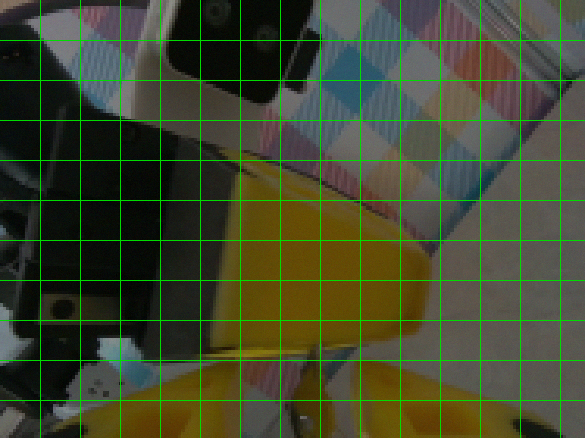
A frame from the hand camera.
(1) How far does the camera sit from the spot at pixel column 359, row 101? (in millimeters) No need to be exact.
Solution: 731
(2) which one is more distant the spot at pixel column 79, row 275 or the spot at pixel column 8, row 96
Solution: spot at pixel column 8, row 96
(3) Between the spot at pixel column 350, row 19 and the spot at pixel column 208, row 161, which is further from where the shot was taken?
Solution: spot at pixel column 350, row 19
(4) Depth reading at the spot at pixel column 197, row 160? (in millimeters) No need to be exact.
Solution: 95
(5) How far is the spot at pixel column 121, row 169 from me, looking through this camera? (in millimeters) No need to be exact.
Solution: 111
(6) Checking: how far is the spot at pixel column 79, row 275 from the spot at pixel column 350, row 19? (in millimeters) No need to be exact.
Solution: 723
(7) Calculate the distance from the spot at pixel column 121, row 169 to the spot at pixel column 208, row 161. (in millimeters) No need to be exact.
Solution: 36
